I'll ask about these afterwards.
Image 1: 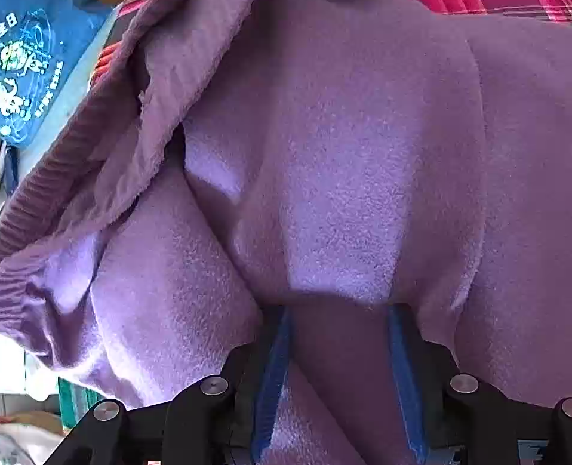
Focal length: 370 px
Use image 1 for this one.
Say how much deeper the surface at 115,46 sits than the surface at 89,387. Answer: 7.8 cm.
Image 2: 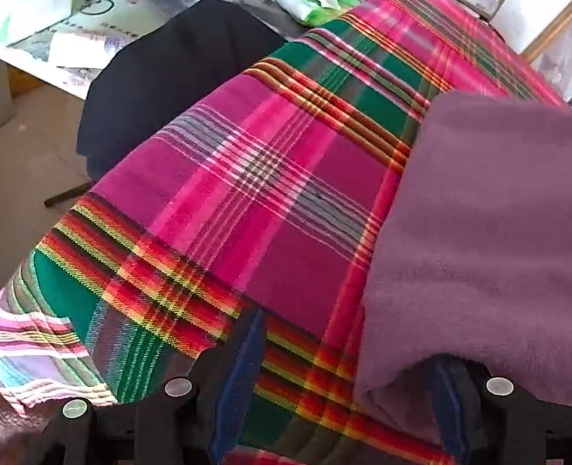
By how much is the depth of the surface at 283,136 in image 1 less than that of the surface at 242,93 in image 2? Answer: 7.6 cm.
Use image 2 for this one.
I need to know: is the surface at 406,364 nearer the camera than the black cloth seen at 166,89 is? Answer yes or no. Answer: Yes.
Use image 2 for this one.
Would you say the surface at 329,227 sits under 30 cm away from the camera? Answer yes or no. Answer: Yes.
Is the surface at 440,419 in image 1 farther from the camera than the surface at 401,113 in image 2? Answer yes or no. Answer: No.
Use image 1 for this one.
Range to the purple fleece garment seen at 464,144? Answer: 9.6 cm.
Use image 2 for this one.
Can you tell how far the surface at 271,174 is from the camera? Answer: 16.6 cm.
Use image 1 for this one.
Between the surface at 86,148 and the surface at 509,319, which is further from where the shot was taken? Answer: The surface at 86,148.
